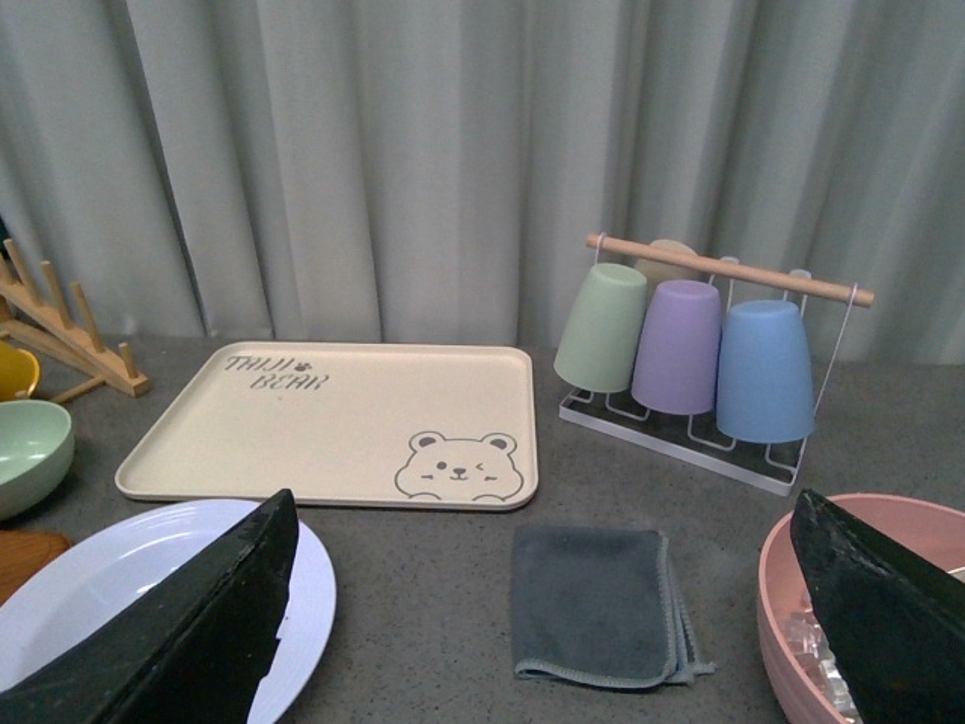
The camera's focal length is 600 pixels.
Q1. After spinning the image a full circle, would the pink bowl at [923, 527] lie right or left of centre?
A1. right

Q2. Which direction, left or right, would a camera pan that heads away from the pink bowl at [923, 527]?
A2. left

